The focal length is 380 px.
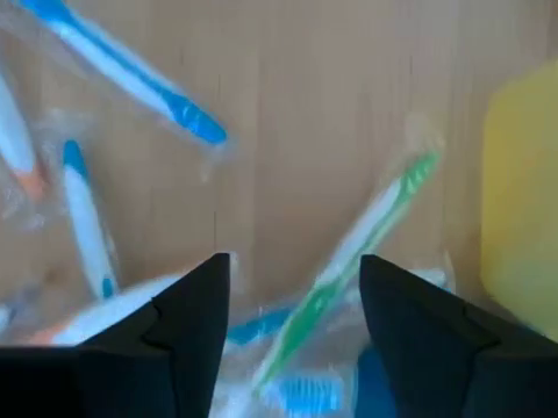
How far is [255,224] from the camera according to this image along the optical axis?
176 millimetres

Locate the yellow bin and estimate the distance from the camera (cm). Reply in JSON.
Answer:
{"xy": [556, 185], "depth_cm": 14.4}

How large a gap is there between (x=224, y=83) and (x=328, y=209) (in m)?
0.075

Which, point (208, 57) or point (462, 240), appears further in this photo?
point (462, 240)

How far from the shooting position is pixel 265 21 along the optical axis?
16.6cm

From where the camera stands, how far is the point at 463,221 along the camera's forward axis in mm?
191

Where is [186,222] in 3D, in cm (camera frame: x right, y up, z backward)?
(-4.2, -0.6, -17.1)

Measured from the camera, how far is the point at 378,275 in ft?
0.309

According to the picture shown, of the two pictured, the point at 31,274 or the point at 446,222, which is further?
the point at 446,222

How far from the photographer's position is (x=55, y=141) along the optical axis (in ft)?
0.514

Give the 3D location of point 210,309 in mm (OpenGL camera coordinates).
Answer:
(-15, -21, -80)

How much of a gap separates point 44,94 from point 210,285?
0.128 metres

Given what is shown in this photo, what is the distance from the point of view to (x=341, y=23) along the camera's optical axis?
0.561 feet

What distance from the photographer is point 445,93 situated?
0.182 m

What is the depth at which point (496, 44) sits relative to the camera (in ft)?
0.599

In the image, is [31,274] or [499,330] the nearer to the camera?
[499,330]

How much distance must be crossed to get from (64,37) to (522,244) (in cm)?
20.9
